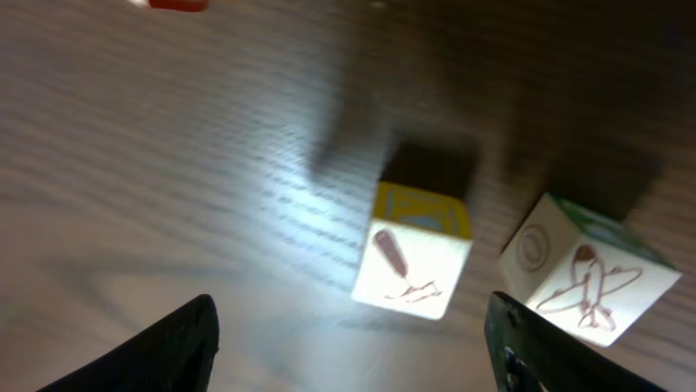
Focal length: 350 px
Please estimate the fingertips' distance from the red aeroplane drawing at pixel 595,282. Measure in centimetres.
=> 7.0 cm.
